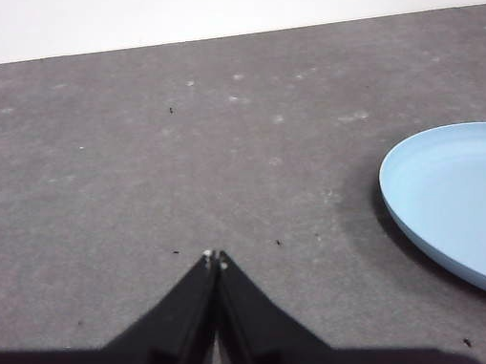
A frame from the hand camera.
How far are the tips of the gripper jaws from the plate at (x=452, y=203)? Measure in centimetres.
~25.6 cm.
